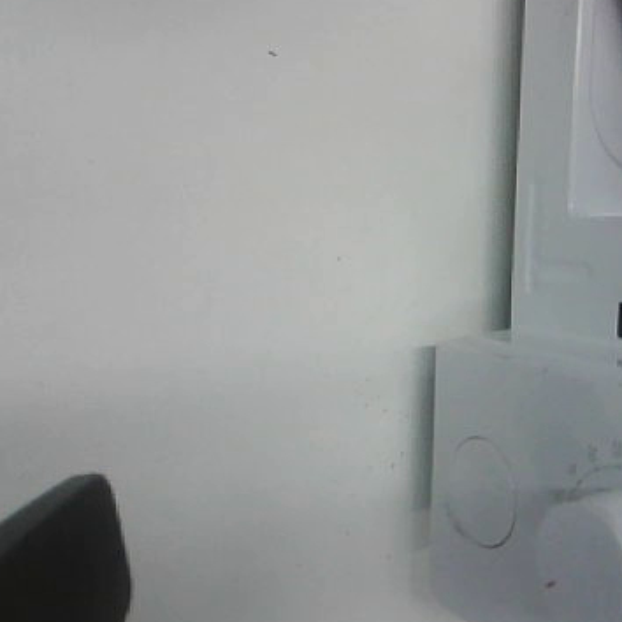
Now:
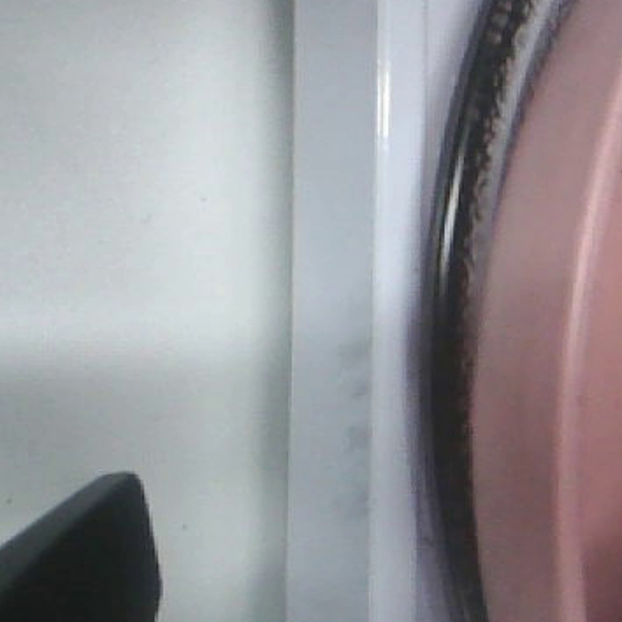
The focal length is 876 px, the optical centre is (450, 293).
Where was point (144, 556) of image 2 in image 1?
on the gripper
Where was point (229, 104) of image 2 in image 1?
out of view
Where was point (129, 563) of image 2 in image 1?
on the gripper
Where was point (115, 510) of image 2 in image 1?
on the gripper
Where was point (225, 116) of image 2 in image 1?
out of view
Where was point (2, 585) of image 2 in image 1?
on the gripper
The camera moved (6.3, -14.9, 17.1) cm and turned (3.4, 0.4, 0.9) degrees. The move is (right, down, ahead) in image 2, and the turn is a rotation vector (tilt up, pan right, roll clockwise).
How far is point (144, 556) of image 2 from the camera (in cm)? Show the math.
Same point in image 1: it moves with the camera, so can't triangulate
Depth by eye ≈ 12.1 cm
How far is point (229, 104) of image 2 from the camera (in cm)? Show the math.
Same point in image 1: out of view, so can't triangulate
Depth by eye ≈ 16.0 cm
